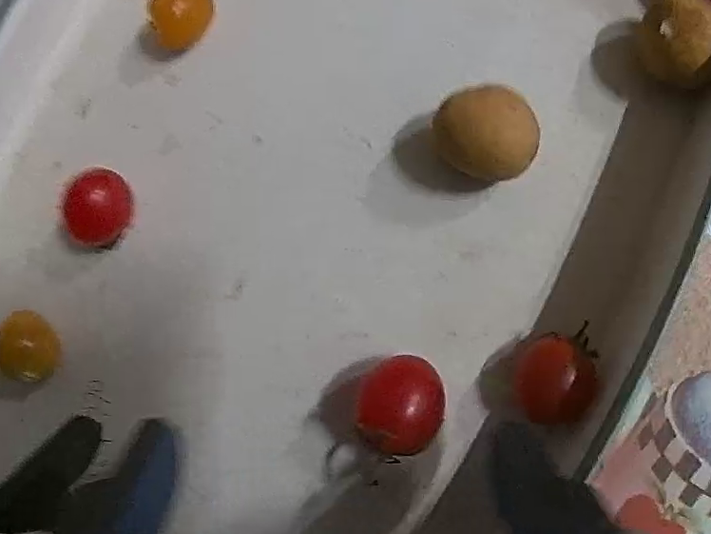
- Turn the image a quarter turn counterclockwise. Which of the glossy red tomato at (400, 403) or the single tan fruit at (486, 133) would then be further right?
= the glossy red tomato
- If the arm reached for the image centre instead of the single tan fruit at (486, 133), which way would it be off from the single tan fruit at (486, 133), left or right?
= left
